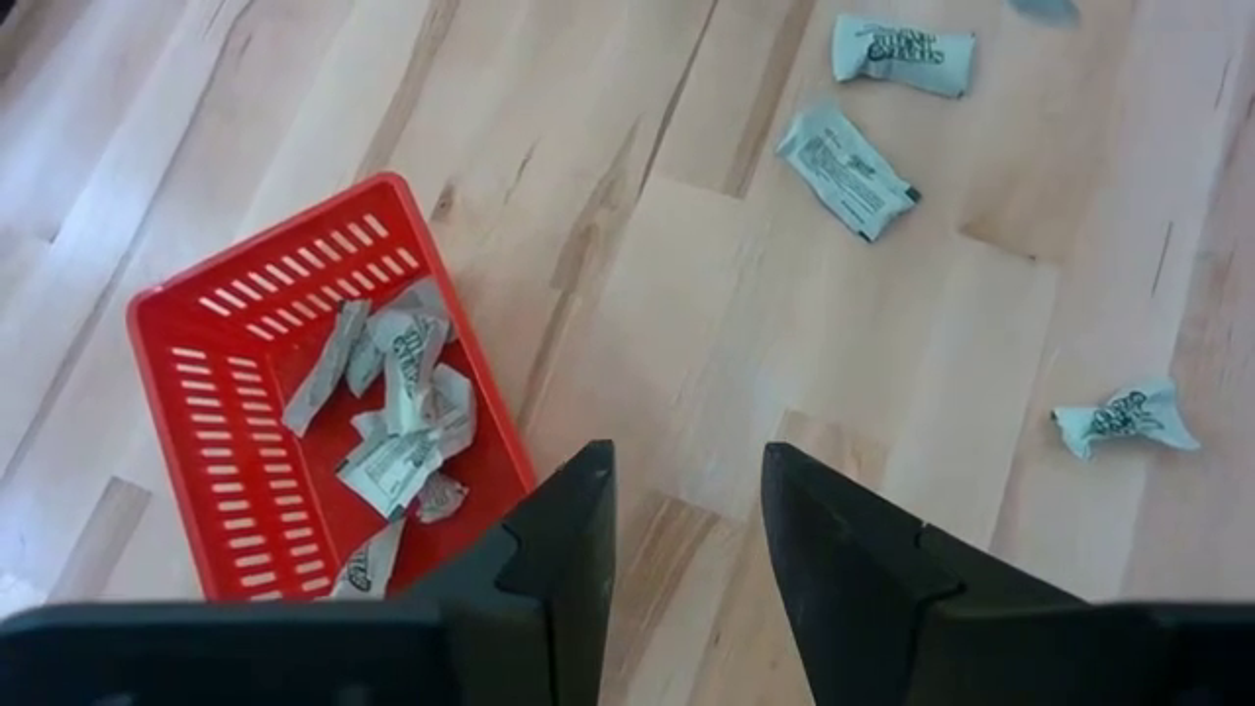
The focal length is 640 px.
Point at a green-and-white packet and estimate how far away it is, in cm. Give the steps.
Pixel: (826, 148)
Opposite edges: (795, 118), (891, 219)
Size in pixels = √((891 − 795)² + (219 − 118)²) = 139 px
Actual size ≈ 6.0 cm
Depth = focal length × actual size / size in pixels = 640 × 6.0 / 139 = 27.6 cm
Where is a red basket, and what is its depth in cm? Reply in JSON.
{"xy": [232, 324], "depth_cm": 25.5}
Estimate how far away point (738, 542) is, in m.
0.245
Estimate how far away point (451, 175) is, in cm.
29.1
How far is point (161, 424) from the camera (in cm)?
21.6
